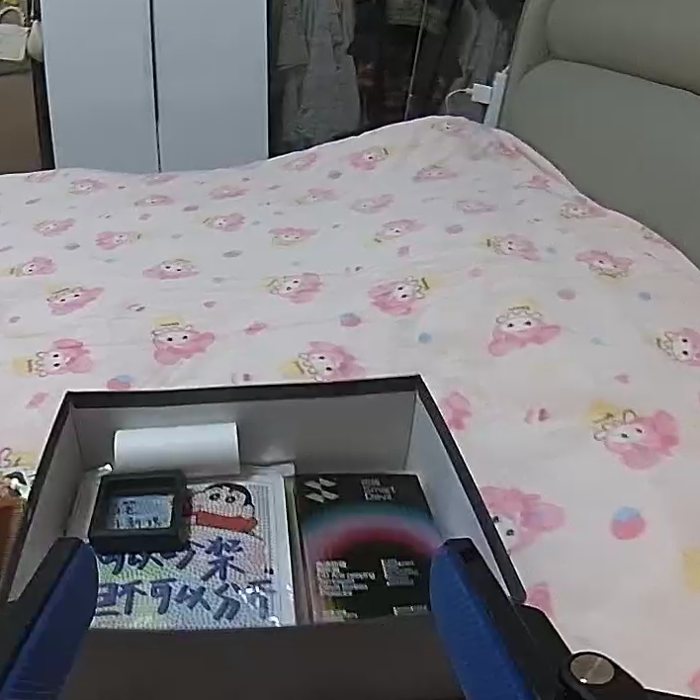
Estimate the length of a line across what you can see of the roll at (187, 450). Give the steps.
Actual size ≈ 9.9 cm
Edges: (114, 455), (239, 447)
Apparent size = √((239 - 114)² + (455 - 447)²) = 125 px
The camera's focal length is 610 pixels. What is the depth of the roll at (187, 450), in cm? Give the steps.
Depth = focal length · actual size / apparent size = 610 · 9.9 / 125 = 48.3 cm
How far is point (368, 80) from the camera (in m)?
1.908
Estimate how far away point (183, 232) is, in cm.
104.1
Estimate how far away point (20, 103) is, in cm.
192.6
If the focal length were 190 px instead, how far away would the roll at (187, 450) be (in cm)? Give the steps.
Depth = focal length · actual size / apparent size = 190 · 9.9 / 125 = 15.0 cm
